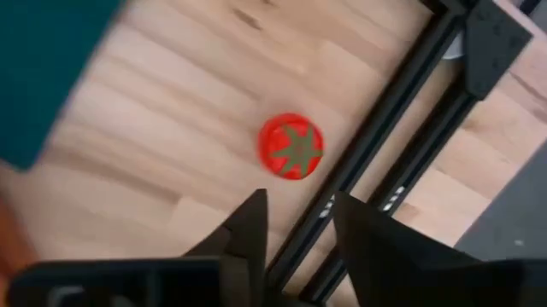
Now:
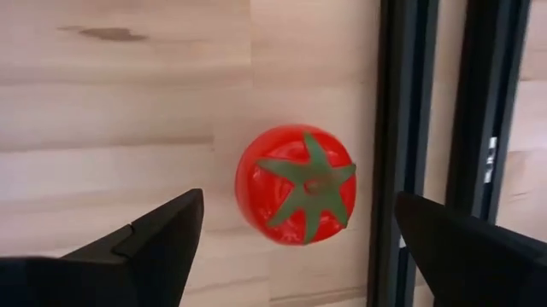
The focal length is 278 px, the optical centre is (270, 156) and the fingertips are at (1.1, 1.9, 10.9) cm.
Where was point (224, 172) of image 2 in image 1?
[256, 120]
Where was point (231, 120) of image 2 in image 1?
[276, 95]
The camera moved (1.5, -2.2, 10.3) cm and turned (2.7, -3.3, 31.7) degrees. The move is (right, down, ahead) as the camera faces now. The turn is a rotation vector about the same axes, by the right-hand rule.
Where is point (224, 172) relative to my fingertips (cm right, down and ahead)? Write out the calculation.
Same point in image 1: (256, 120)
Lens distortion: small
Corrected for the turn = (256, 120) rotated by (-2.7, 3.3, -31.7) degrees = (258, 141)
Disparity in x = 258 − 224 = 34 px
Pixels from centre = 258 − 270 = -12 px
Depth = (focal length × move right − pixels from centre × move ahead) ÷ disparity = (278 × 1.5 − (-12) × 10.3) ÷ 34 = (417 − (-123.6)) ÷ 34 = 540.6 ÷ 34 = 15.9 cm
Right of the camera = (x − centre x) × depth ÷ focal length = (224 − 270) × 15.9 ÷ 278 = -2.6 cm
Down from the camera = (y − centre y) × depth ÷ focal length = (172 − 156) × 15.9 ÷ 278 = 0.9 cm
Offset = (right, down, depth) − fingertips = (-2.6, 0.9, 15.9) − (1.1, 1.9, 10.9) = (-3.7, -1.0, 5.0) cm
Between the fingers? no
